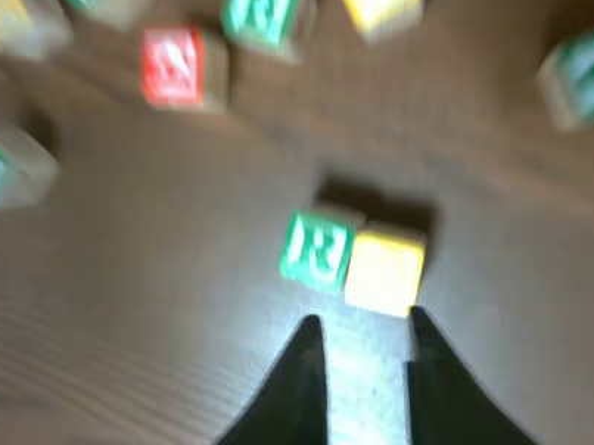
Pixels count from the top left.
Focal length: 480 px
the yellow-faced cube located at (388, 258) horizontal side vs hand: right
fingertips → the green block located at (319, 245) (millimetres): 116
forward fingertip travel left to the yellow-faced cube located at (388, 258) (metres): 0.099
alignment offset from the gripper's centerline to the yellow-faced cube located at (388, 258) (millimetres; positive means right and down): 15, 45
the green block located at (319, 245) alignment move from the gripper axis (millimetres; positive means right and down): -15, 43
